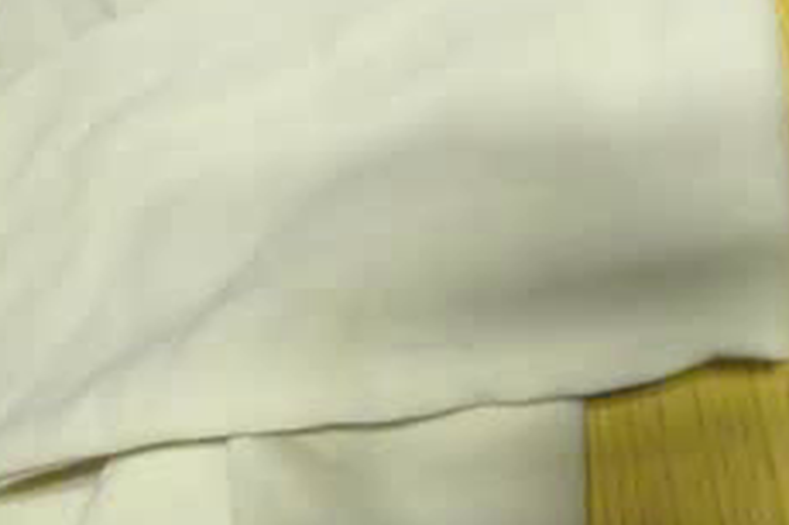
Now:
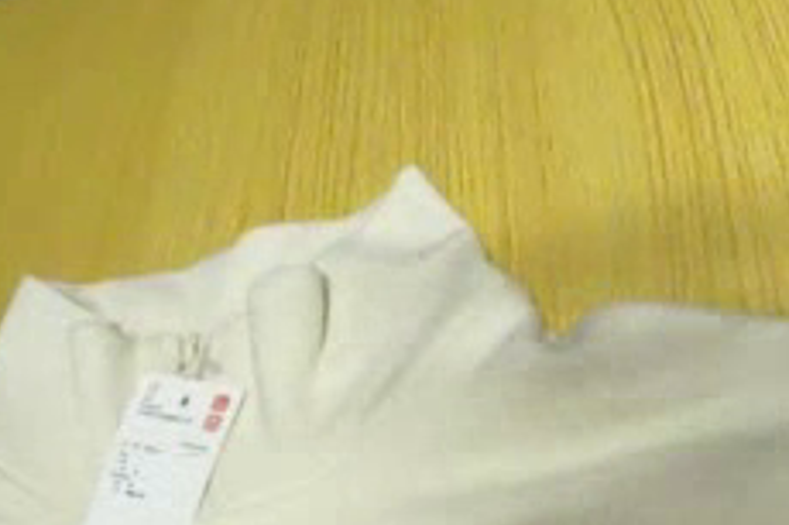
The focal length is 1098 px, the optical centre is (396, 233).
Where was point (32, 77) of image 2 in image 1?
out of view
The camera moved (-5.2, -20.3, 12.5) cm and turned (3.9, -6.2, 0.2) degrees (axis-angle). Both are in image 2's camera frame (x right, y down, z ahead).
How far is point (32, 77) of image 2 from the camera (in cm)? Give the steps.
Match in image 1: out of view, so can't triangulate
Estimated depth ≈ 55.1 cm
